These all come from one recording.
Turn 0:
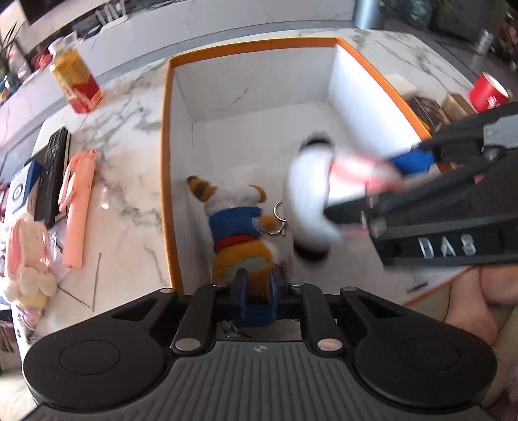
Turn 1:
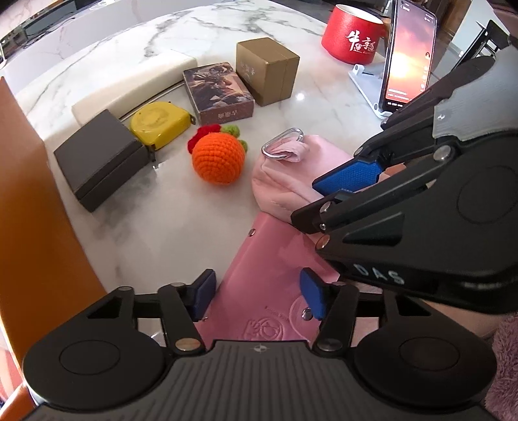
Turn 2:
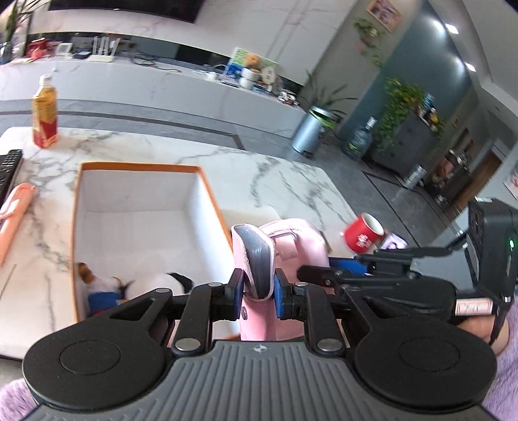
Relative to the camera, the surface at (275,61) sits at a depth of 1781 millimeters.
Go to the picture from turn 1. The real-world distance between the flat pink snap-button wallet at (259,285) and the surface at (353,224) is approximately 85 millimeters.
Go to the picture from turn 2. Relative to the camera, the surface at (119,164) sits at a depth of 331 millimeters.
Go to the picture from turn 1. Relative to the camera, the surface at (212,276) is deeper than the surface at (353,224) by 66 millimeters.
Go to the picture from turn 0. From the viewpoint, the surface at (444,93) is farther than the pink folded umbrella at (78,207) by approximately 121 millimeters.
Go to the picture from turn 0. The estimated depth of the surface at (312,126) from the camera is 319 millimeters.
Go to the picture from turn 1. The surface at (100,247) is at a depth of 166 millimeters.
